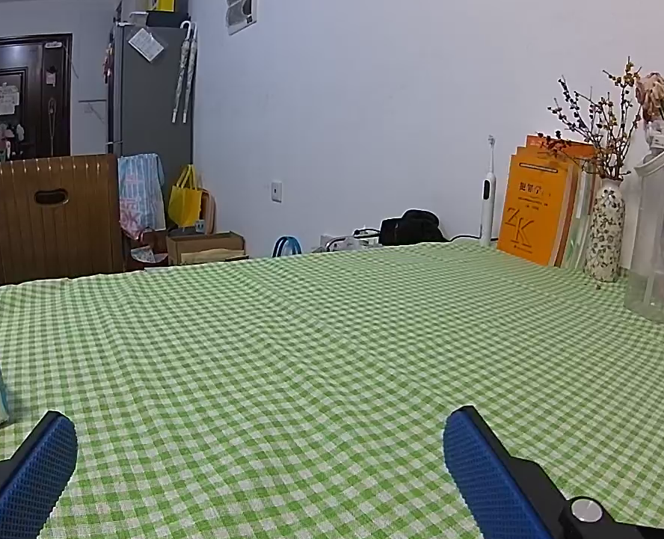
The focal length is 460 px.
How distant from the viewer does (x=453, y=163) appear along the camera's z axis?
119.6 centimetres

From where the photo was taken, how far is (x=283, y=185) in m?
1.969

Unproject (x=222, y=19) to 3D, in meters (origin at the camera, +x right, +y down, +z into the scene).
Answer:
(-0.568, -1.425, 2.281)

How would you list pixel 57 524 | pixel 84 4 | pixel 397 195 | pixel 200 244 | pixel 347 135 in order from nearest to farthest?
pixel 57 524, pixel 397 195, pixel 347 135, pixel 200 244, pixel 84 4

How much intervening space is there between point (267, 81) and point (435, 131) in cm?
105.5

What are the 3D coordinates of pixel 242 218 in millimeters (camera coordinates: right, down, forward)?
(-461, -266, 2351)

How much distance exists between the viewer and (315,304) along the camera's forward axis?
0.546m

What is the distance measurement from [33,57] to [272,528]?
4.621 metres

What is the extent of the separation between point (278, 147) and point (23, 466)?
1.982 metres

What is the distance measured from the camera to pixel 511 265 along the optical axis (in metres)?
0.825

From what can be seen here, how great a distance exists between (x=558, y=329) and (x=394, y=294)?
0.725 ft

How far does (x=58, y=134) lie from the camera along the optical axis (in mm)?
3666

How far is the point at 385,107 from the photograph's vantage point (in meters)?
1.382

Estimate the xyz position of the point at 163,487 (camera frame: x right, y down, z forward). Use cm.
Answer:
(-9.3, 12.5, 22.8)

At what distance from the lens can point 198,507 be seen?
0.706 feet

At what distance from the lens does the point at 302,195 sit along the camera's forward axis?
1.850 metres

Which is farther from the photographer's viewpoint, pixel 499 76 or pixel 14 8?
pixel 14 8

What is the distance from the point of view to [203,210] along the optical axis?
8.902ft

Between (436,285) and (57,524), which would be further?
(436,285)

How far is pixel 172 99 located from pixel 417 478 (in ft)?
9.714

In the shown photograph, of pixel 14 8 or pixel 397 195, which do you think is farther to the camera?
pixel 14 8

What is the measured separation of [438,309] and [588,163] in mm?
511

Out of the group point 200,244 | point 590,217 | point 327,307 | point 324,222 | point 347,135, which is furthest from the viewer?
point 200,244
